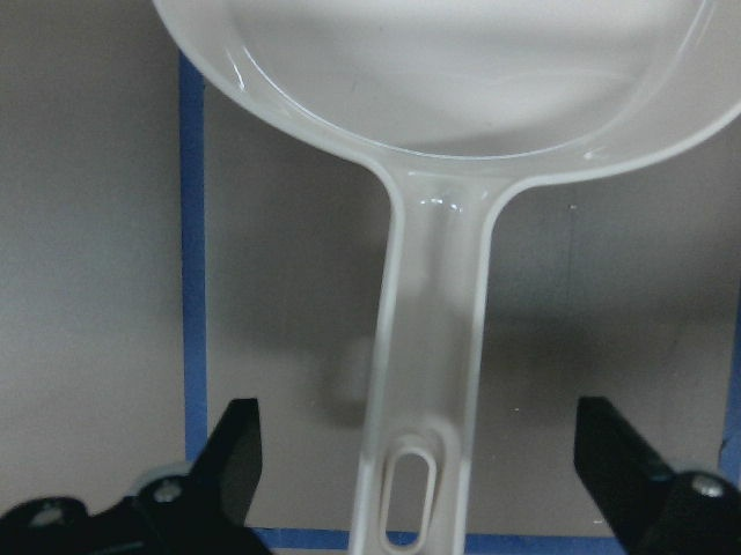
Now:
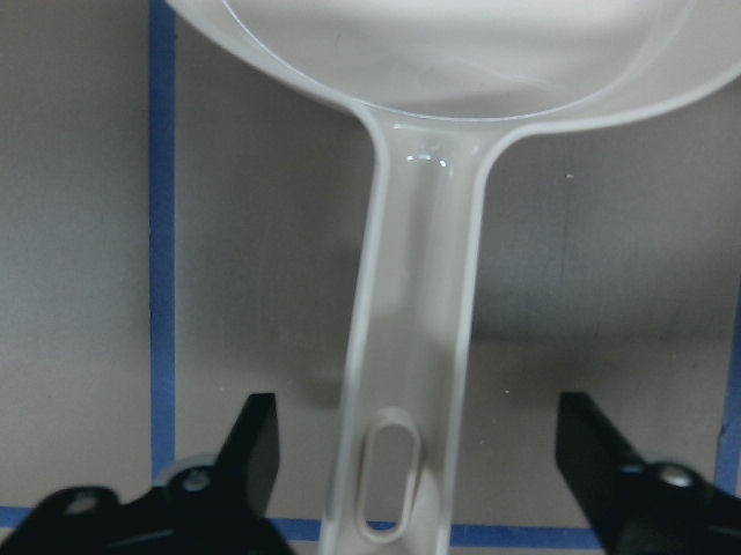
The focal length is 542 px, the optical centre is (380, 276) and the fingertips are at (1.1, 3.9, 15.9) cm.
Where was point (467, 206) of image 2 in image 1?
[476, 248]
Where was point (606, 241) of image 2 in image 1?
[609, 267]
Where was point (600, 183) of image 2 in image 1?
[602, 213]
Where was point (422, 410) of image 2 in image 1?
[437, 429]
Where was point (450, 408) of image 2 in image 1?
[464, 422]
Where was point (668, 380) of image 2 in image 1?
[670, 397]
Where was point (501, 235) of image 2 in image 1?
[509, 263]
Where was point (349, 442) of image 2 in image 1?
[372, 461]
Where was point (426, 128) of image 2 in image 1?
[438, 174]
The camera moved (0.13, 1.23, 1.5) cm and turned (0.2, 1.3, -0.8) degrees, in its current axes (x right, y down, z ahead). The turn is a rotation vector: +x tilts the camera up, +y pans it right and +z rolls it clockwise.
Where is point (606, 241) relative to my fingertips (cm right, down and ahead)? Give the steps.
In image 1: (609, 267)
Lens distortion: small
With the camera's turn undone = (609, 267) rotated by (-0.2, -1.3, 0.8) degrees = (595, 272)
Parallax in y = 272 - 241 = 31 px
Pixels from centre = 272 - 276 = -4 px
Depth = (focal length * move down - pixels from centre * move ahead) / parallax = (542 * 1.23 - (-4) * 1.5) / 31 = (666.66 - (-6)) / 31 = 672.66 / 31 = 21.7 cm
Right of the camera = (x - centre x) * depth / focal length = (606 - 380) * 21.7 / 542 = 9.0 cm
Down from the camera = (y - centre y) * depth / focal length = (241 - 276) * 21.7 / 542 = -1.4 cm
From the fingertips = (right, down, depth) - fingertips = (9.0, -1.4, 21.7) - (1.1, 3.9, 15.9) = (7.9, -5.3, 5.8) cm
Between the fingers? no
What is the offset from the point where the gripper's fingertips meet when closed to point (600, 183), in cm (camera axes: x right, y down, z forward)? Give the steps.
In image 1: (602, 213)
Lens distortion: small
With the camera's turn undone = (602, 213) rotated by (-0.2, -1.3, 0.8) degrees = (589, 218)
Parallax in y = 218 - 183 = 35 px
Pixels from centre = 218 - 276 = -58 px
Depth = (focal length * move down - pixels from centre * move ahead) / parallax = (542 * 1.23 - (-58) * 1.5) / 35 = (666.66 - (-87)) / 35 = 753.66 / 35 = 21.5 cm
Right of the camera = (x - centre x) * depth / focal length = (600 - 380) * 21.5 / 542 = 8.7 cm
Down from the camera = (y - centre y) * depth / focal length = (183 - 276) * 21.5 / 542 = -3.7 cm
From the fingertips = (right, down, depth) - fingertips = (8.7, -3.7, 21.5) - (1.1, 3.9, 15.9) = (7.6, -7.6, 5.6) cm
Between the fingers? no
